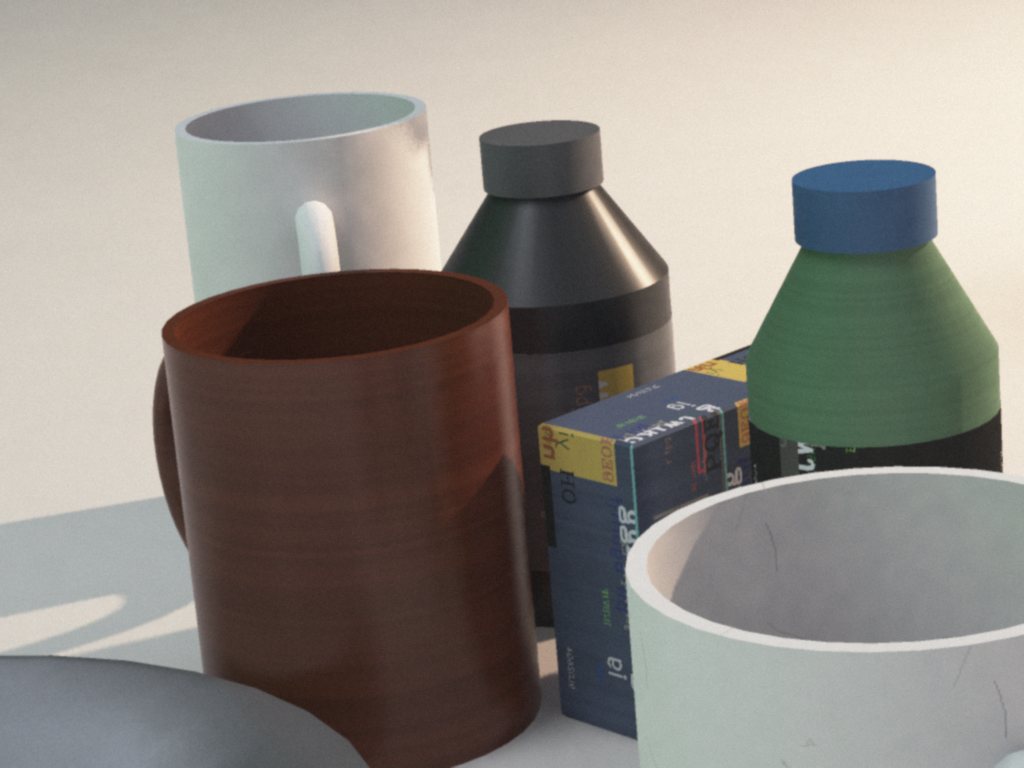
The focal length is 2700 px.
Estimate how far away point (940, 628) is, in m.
0.429
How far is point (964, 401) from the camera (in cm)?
55.6
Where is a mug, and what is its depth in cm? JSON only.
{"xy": [357, 505], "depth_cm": 57.7}
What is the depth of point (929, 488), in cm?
42.2
